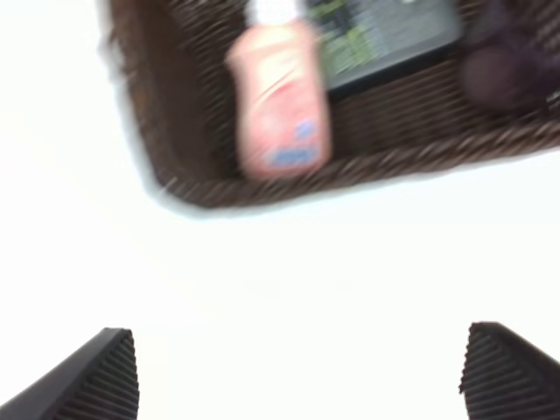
1. Which is closest to the camera between the point at (137, 244) and the brown basket at pixel (350, 174)?
the brown basket at pixel (350, 174)
2. what depth is the pink bottle at pixel (278, 108) at
A rough figure will do. Spell it out.
thirty-two centimetres
3. Let me know the depth of the point at (12, 38). A rough figure will do. Spell it out.
thirty-eight centimetres
4. between the point at (376, 404) and the point at (507, 155) which is further from camera
the point at (376, 404)
